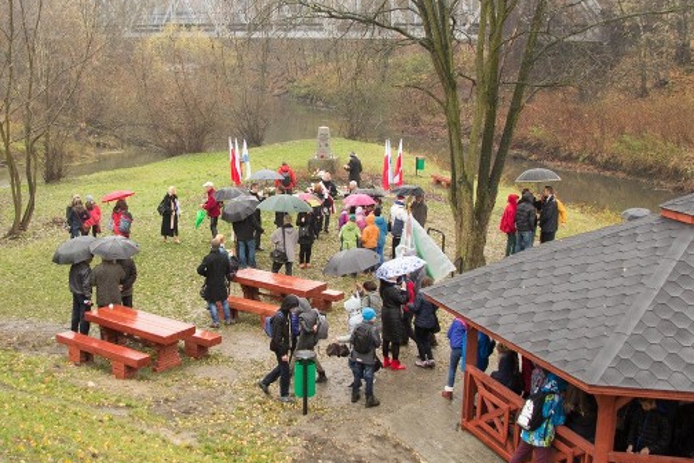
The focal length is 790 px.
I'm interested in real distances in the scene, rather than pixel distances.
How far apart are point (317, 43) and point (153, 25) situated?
1861 cm

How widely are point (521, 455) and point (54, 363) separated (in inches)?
273

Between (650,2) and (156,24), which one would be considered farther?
(156,24)

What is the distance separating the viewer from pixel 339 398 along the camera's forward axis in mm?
11206

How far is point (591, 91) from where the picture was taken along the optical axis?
45.4 meters

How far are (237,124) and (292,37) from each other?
19.0 ft

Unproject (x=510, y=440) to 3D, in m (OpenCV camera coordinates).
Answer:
(1.98, 2.55, 9.86)

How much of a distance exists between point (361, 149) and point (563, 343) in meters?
28.1

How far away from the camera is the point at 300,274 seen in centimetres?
1692

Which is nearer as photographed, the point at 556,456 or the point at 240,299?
the point at 556,456

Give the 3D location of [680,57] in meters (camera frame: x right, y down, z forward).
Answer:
(19.45, -10.21, 47.70)

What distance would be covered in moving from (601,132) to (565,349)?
125 ft

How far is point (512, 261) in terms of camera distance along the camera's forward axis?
35.6 feet

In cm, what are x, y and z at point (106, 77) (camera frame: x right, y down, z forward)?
(-1285, -821, 4123)

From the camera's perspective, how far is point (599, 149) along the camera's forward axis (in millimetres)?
43990

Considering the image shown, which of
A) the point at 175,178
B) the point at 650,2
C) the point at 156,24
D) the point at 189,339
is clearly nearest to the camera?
the point at 189,339

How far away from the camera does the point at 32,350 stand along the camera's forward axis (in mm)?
12277

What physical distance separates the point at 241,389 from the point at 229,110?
31.3m

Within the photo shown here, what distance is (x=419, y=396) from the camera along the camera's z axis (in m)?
11.5

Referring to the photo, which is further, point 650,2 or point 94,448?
point 650,2

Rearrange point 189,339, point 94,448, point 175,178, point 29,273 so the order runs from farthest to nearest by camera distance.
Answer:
point 175,178, point 29,273, point 189,339, point 94,448

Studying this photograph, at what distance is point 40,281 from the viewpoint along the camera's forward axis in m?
16.7

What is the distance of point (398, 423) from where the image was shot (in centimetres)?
1059
